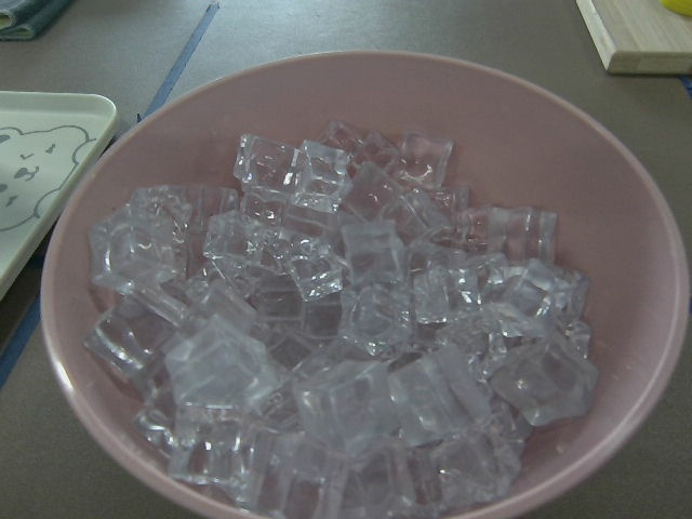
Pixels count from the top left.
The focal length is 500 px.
(1) Straight-line distance, the spot at column 360, row 165 to the spot at column 364, row 34?
(A) 453 millimeters
(B) 261 millimeters
(C) 785 millimeters
Solution: B
(2) is the spot at column 364, row 34 closer than 200 millimeters to the camera
(A) No
(B) Yes
Solution: A
(3) I'd like the distance from the camera to the spot at column 383, row 414.
(A) 352 millimeters
(B) 80 millimeters
(C) 168 millimeters
Solution: C
(4) Which is nearest the camera out of the spot at column 203, row 462 and the spot at column 577, row 171?
(A) the spot at column 577, row 171
(B) the spot at column 203, row 462
Solution: B
(5) Looking at this photo, is the spot at column 521, row 133 or the spot at column 211, row 385 farther from where the picture was taken?
(A) the spot at column 521, row 133
(B) the spot at column 211, row 385
Solution: A
(6) how far apart the spot at column 203, row 462 and the spot at column 211, row 385
(A) 24 millimeters
(B) 175 millimeters
(C) 46 millimeters
(D) 90 millimeters
Solution: A
(7) Estimate the distance from the camera to the spot at column 360, row 165.
(A) 988 millimeters
(B) 606 millimeters
(C) 371 millimeters
(D) 228 millimeters
Solution: D
